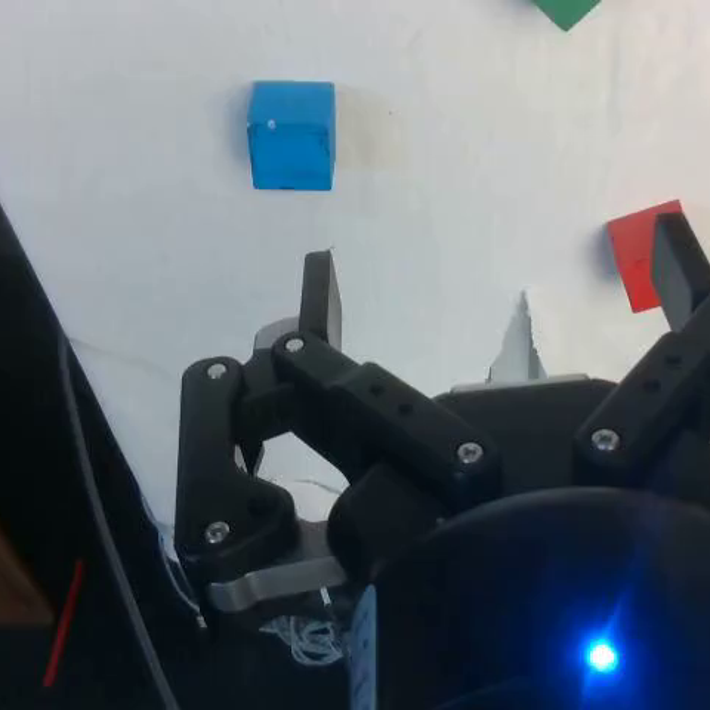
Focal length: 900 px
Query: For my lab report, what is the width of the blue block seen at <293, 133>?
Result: 5.3 centimetres
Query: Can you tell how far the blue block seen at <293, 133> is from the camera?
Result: 54.2 centimetres
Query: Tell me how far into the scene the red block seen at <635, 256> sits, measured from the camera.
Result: 62.1 centimetres
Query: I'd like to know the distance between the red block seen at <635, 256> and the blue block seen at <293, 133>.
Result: 25.0 centimetres
